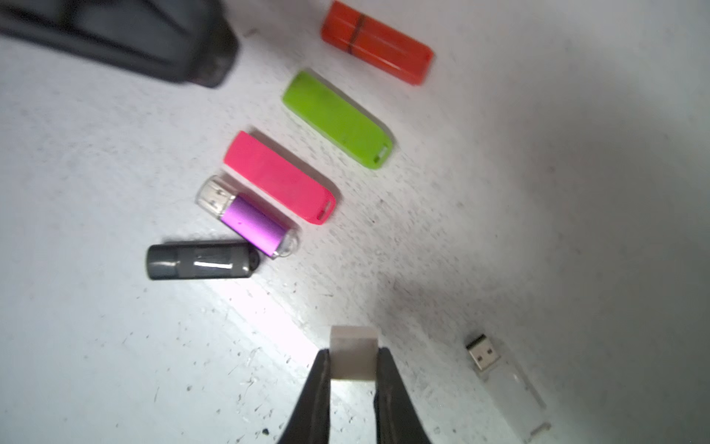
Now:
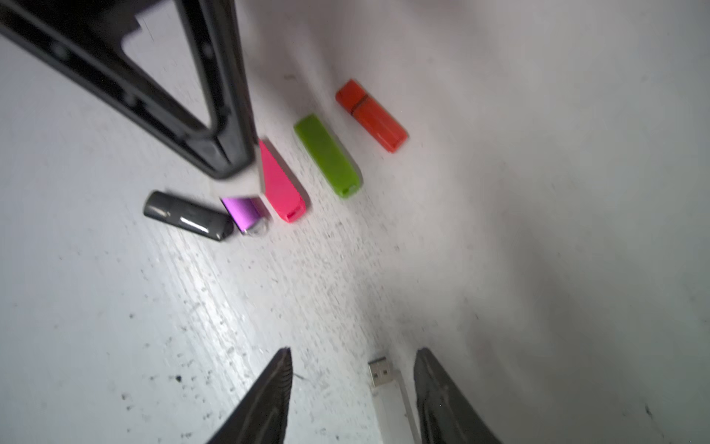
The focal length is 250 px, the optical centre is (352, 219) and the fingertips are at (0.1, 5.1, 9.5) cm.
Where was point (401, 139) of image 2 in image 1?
[425, 60]
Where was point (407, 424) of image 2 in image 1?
[530, 397]
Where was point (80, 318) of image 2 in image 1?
[137, 409]
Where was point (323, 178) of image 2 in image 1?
[342, 152]
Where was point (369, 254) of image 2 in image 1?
[428, 225]
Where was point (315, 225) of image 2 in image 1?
[353, 215]
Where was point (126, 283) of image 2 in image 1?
[167, 358]
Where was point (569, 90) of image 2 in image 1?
out of view
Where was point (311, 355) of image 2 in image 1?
[398, 360]
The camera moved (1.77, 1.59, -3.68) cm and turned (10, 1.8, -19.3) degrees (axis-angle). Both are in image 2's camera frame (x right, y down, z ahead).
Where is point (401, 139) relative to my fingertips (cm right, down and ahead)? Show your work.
Match in image 1: (425, 60)
Lens distortion: small
Without the rotation = (425, 60) rotated by (-10, -1.8, 19.3) degrees = (448, 144)
Disparity in x = 448 - 401 = 47 px
Pixels from centre = 448 - 352 = 96 px
Depth = (focal length × move right - pixels from centre × move ahead) / disparity = (250 × 1.77 - 96 × (-3.68)) / 47 = (442.5 - (-353.28)) / 47 = 795.78 / 47 = 16.9 cm
Right of the camera ≈ 3.3 cm
Down from the camera ≈ -5.1 cm
Offset = (right, down, depth) - fingertips = (3.3, -5.1, 16.9) - (0.1, 5.1, 9.5) = (3.2, -10.2, 7.4) cm
Would closing now pinch that exact spot? no
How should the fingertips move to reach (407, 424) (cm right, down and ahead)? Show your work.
Match in image 1: (530, 397)
Lens distortion: small
Without the rotation = (530, 397) rotated by (-10, -1.8, 19.3) degrees = (462, 528)
Disparity in y = 528 - 424 = 104 px
Pixels from centre = 528 - 219 = 309 px
Depth = (focal length × move down - pixels from centre × move ahead) / disparity = (250 × 1.59 - 309 × (-3.68)) / 104 = (397.5 - (-1137.12)) / 104 = 1534.62 / 104 = 14.8 cm
Right of the camera ≈ 3.2 cm
Down from the camera ≈ 11.4 cm
Offset = (right, down, depth) - fingertips = (3.2, 11.4, 14.8) - (0.1, 5.1, 9.5) = (3.1, 6.3, 5.3) cm
Would closing now pinch that exact spot? no
